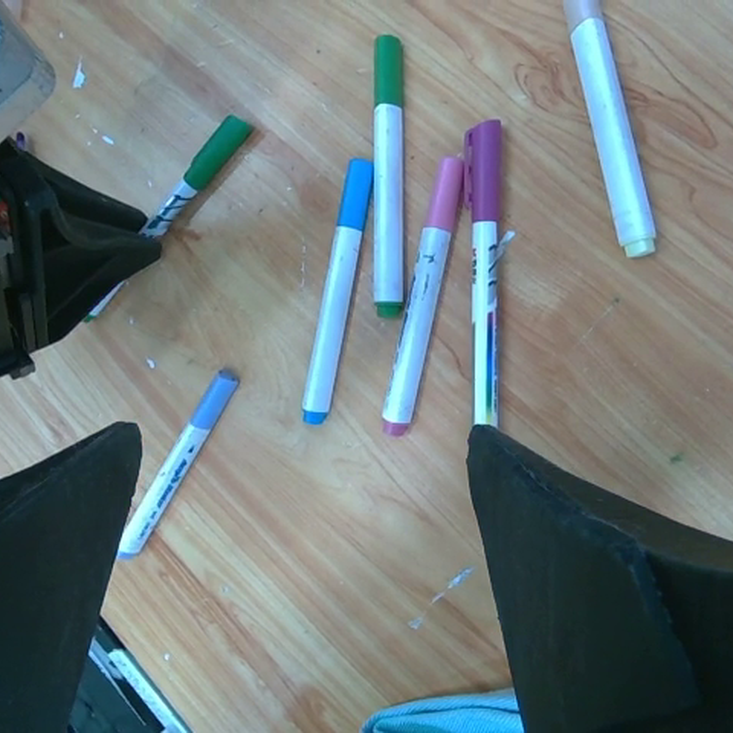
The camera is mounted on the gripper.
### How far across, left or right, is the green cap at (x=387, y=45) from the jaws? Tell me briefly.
Close to 3.3 cm right.

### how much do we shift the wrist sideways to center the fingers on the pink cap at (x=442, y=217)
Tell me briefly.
Best guess: 5.5 cm right.

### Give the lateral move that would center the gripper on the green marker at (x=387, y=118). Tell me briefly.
Maybe 3.2 cm right.

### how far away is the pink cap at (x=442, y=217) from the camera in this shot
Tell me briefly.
It's about 25.3 cm away.

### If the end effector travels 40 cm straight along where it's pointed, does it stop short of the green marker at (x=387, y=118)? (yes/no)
No.

